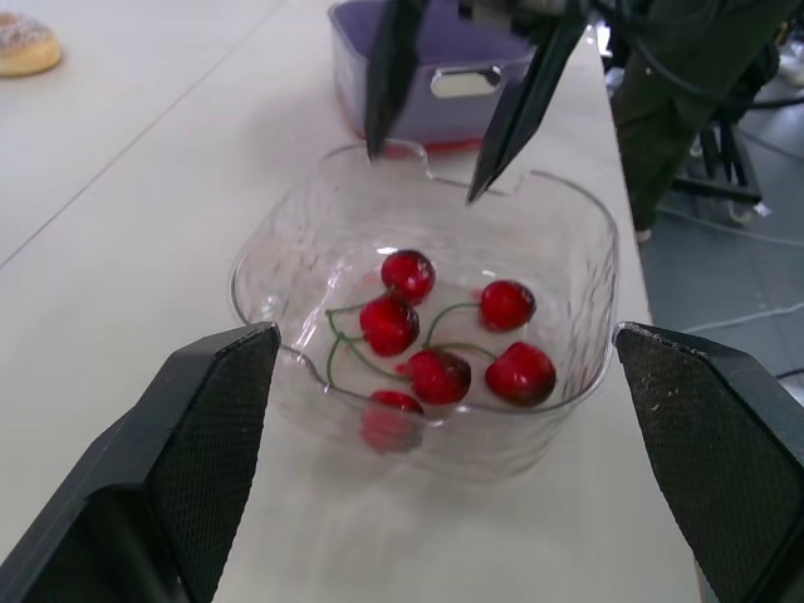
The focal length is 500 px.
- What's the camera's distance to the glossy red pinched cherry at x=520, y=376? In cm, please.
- About 23.4 cm from the camera.
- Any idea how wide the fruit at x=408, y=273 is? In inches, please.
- It measures about 1.3 in.
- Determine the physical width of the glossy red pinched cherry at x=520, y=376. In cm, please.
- It measures about 2.8 cm.
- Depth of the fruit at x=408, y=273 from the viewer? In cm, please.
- 28.0 cm.
